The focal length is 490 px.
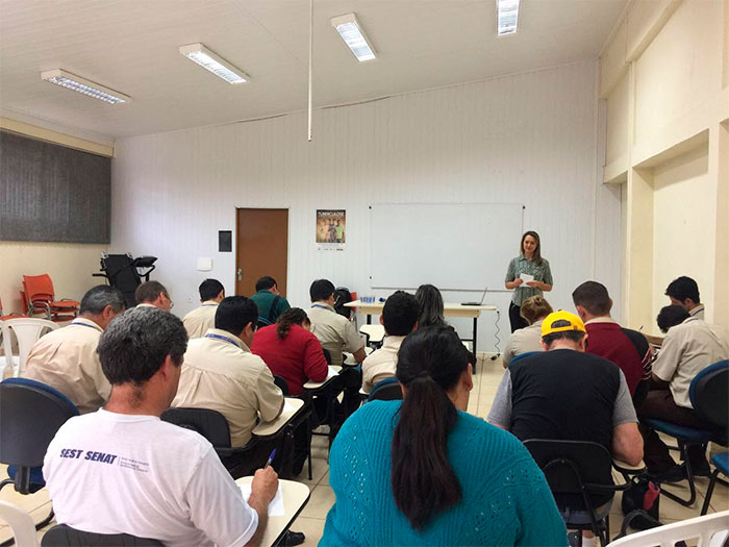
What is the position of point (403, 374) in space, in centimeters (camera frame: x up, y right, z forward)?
(-24, 9, 115)

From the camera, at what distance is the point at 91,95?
668 cm

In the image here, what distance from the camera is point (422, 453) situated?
0.91 m

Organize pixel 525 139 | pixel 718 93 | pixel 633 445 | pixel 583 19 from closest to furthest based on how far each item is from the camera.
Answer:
pixel 633 445, pixel 718 93, pixel 583 19, pixel 525 139

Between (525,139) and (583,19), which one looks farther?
(525,139)

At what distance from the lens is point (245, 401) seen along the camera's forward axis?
2.14 metres

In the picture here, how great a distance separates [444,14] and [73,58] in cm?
420

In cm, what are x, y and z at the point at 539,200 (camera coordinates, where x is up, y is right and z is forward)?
(108, 260, 720)

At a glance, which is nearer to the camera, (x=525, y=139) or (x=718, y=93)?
(x=718, y=93)

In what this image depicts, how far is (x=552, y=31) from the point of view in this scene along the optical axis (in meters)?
5.98

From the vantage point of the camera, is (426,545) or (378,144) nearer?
(426,545)

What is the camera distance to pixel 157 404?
4.17 ft

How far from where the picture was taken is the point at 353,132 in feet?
25.8

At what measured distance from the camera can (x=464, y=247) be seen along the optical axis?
24.3ft

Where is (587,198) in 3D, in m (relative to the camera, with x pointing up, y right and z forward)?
(1.09, 3.24, 7.04)

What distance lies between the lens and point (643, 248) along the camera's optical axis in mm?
5512

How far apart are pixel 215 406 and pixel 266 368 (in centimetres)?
28

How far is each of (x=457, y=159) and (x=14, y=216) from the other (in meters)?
6.69

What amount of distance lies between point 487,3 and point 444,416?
5.35 metres

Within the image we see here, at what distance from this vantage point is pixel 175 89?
6.71 meters

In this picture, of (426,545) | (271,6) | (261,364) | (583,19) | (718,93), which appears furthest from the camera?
(583,19)

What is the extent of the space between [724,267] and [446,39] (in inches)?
157

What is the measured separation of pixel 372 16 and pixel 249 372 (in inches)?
172
